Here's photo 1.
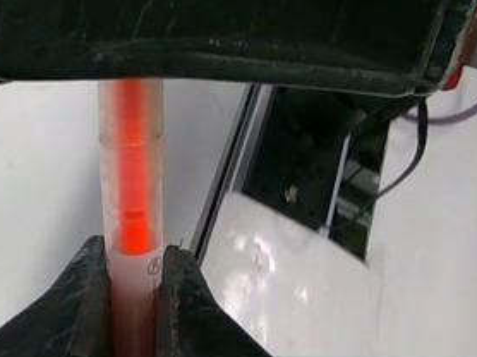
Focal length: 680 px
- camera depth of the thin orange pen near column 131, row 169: 11 centimetres
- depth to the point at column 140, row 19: 9 centimetres
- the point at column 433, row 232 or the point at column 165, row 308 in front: the point at column 165, row 308
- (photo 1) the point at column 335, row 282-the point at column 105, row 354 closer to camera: the point at column 105, row 354
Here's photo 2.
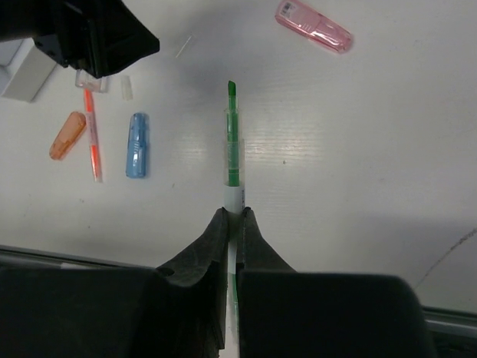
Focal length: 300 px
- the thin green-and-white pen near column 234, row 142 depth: 13 centimetres
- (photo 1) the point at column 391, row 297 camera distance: 54 centimetres
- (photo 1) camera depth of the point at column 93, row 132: 48 centimetres
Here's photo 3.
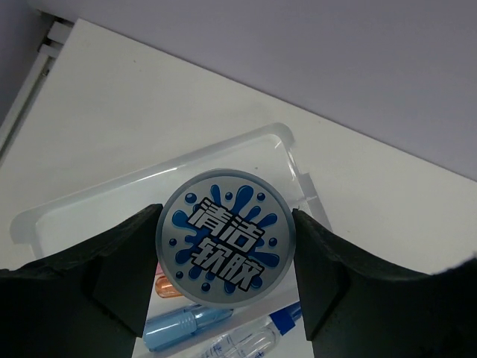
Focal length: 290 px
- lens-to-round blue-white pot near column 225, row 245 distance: 13 centimetres
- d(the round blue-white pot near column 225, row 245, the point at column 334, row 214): 21 centimetres
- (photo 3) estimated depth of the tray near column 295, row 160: 30 centimetres
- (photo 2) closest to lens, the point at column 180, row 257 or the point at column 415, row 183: the point at column 180, row 257
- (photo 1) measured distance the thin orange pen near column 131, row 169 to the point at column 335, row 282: 43 centimetres
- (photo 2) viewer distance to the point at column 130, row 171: 39 centimetres
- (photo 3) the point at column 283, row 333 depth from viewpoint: 26 centimetres
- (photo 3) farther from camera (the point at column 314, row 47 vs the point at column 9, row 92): the point at column 9, row 92
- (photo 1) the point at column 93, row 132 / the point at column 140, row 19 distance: 40 centimetres
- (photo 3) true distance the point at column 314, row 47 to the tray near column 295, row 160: 11 centimetres
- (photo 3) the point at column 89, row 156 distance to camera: 29 centimetres
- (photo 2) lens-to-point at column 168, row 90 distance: 38 centimetres
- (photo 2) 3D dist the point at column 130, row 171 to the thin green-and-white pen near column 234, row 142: 29 centimetres
